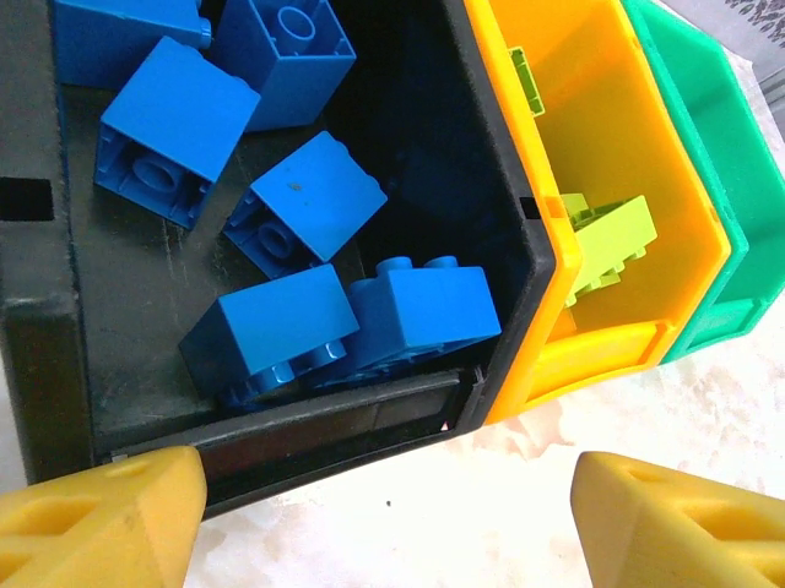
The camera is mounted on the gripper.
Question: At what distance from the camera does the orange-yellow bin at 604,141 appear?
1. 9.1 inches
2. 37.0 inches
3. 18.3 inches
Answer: 1. 9.1 inches

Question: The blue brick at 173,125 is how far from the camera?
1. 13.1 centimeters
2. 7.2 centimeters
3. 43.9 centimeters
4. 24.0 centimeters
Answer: 1. 13.1 centimeters

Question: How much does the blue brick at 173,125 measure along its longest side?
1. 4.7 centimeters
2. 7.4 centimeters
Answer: 1. 4.7 centimeters

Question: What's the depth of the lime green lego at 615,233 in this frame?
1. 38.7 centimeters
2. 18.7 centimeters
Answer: 2. 18.7 centimeters

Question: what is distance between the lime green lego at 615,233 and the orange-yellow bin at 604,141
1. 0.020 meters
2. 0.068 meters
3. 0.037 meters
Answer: 2. 0.068 meters

